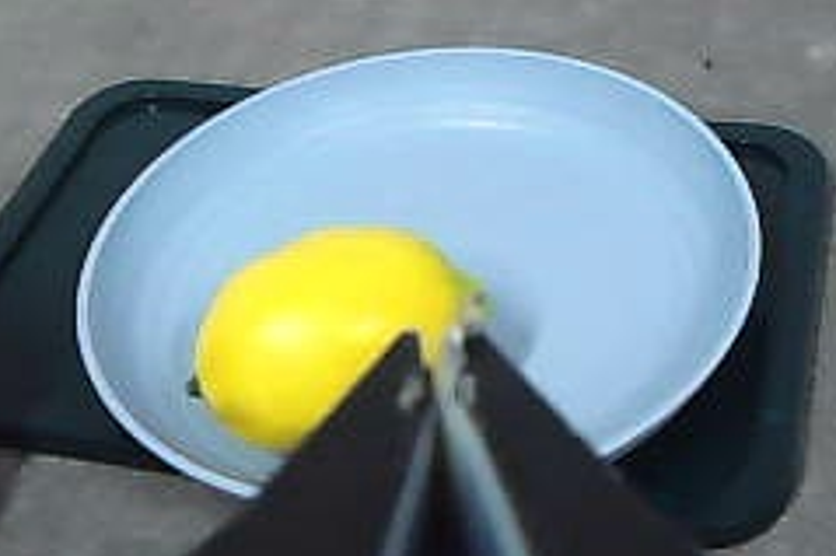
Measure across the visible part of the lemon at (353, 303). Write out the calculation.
Real size ≈ 7.3 cm
Opposite edges: (200, 400), (437, 251)
Size in the image = √((437 − 200)² + (400 − 251)²) = 280 px
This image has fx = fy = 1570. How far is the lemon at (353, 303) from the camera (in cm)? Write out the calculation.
Distance from the camera = focal length × real size ÷ size in the image = 1570 × 7.3 ÷ 280 = 40.9 cm
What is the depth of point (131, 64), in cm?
60.6
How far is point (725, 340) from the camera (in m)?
0.419
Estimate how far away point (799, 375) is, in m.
0.441
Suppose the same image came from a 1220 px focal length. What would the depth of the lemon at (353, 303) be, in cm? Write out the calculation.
Distance from the camera = focal length × real size ÷ size in the image = 1220 × 7.3 ÷ 280 = 31.8 cm
